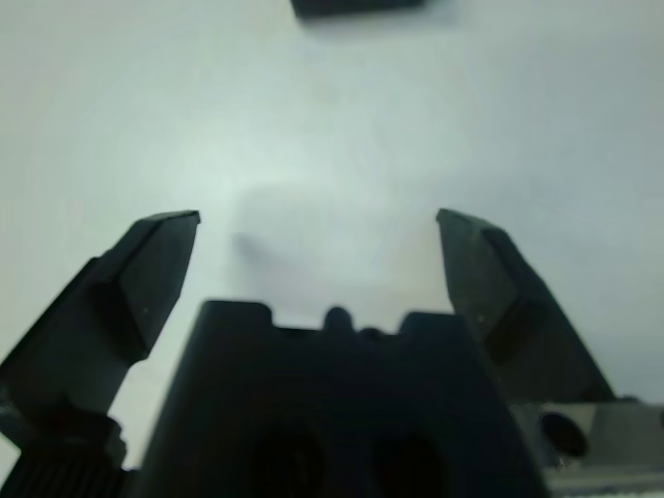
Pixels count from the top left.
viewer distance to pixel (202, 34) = 143 millimetres.
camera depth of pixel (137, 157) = 144 millimetres.
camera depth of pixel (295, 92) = 137 millimetres.
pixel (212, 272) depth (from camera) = 136 millimetres.
